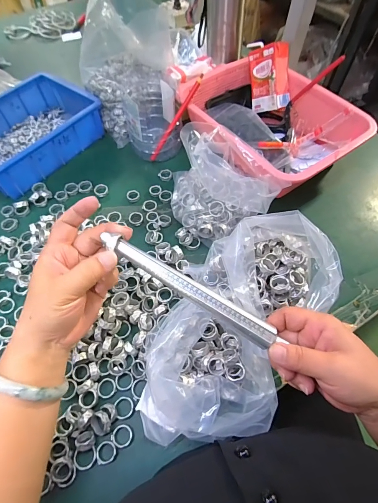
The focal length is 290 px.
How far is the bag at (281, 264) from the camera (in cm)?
34.8
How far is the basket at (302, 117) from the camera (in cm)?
51.2
